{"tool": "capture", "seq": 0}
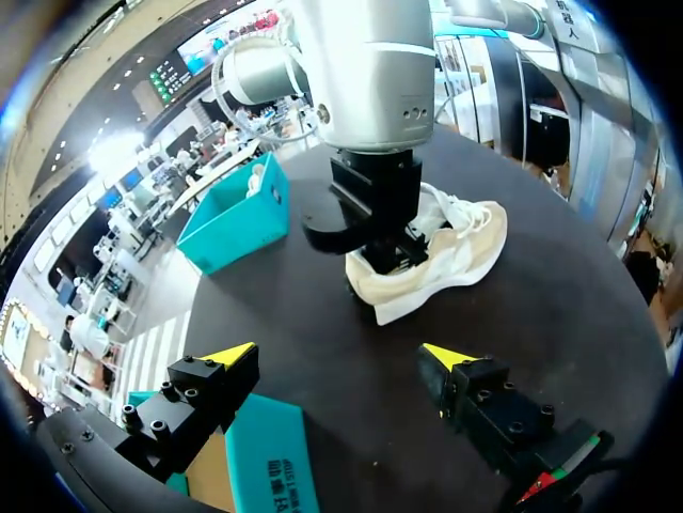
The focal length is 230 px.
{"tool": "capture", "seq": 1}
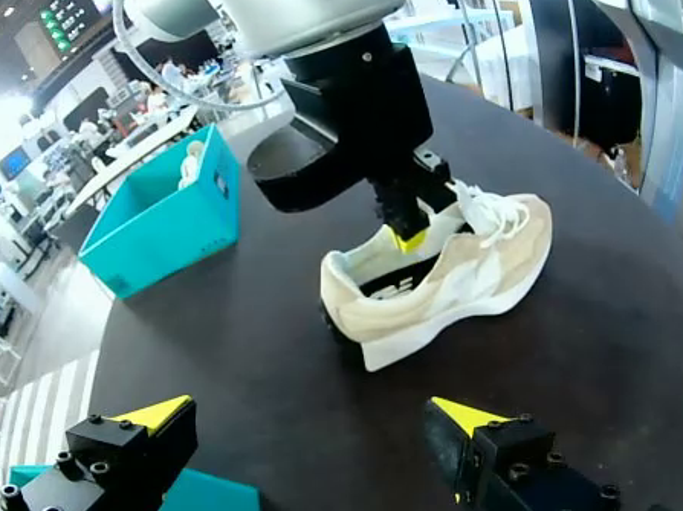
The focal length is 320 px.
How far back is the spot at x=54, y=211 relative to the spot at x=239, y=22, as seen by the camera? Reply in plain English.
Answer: The spot at x=54, y=211 is more remote from the camera than the spot at x=239, y=22 by 148.9 inches.
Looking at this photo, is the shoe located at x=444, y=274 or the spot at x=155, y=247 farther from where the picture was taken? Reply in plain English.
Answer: Ranking the shoe located at x=444, y=274 and the spot at x=155, y=247 by depth, the farther comes out as the spot at x=155, y=247.
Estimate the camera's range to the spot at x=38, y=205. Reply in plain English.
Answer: The picture puts the spot at x=38, y=205 at a depth of 144.0 inches.
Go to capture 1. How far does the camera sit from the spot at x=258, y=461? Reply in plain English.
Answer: The depth at the spot at x=258, y=461 is 10.7 inches.
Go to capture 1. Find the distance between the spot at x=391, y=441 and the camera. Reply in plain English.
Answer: In camera coordinates, the spot at x=391, y=441 has a depth of 10.1 inches.
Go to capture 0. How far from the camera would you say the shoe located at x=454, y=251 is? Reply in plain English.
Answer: The distance from the camera to the shoe located at x=454, y=251 comes out to 10.4 inches.
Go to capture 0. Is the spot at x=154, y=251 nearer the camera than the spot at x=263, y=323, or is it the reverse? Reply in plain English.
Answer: Comparing the spot at x=154, y=251 with the spot at x=263, y=323, the nearer to the camera is the spot at x=263, y=323.
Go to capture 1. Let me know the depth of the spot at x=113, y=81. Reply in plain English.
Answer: The depth at the spot at x=113, y=81 is 176.5 inches.
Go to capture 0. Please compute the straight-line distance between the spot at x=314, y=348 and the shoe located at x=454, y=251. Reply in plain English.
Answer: The Euclidean distance from the spot at x=314, y=348 to the shoe located at x=454, y=251 measures 9.8 inches.
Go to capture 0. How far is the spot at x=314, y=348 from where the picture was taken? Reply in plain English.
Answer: The z-distance from the camera to the spot at x=314, y=348 is 13.2 inches.
